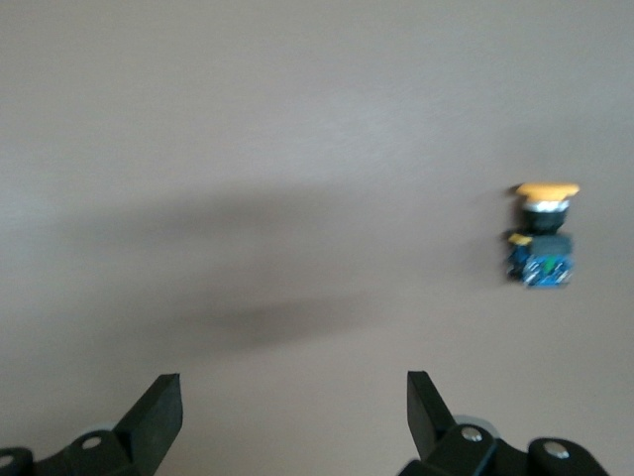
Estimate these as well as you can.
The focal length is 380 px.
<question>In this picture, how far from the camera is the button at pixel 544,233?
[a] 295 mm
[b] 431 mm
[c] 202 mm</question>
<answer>a</answer>
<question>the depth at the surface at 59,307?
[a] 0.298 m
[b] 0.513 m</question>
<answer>a</answer>
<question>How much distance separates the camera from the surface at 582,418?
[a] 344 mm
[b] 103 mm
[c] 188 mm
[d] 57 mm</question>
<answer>a</answer>
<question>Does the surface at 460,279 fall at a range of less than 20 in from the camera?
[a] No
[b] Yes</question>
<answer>b</answer>
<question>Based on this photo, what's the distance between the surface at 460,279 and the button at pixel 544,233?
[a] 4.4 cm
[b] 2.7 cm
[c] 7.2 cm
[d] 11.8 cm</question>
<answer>c</answer>
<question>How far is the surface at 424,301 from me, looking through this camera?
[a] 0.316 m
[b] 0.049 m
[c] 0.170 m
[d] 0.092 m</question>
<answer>a</answer>
